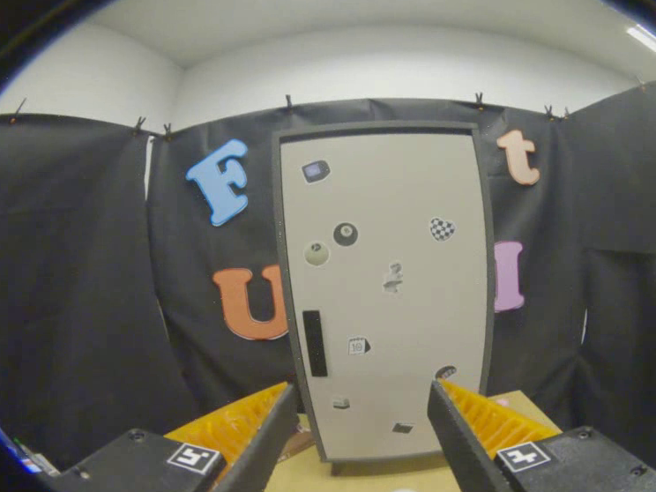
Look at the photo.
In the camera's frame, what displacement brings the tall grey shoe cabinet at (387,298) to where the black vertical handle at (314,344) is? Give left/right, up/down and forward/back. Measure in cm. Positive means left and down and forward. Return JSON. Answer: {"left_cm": 13.6, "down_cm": 10.2, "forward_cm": 1.8}
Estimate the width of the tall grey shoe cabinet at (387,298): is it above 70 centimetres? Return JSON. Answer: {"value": false}
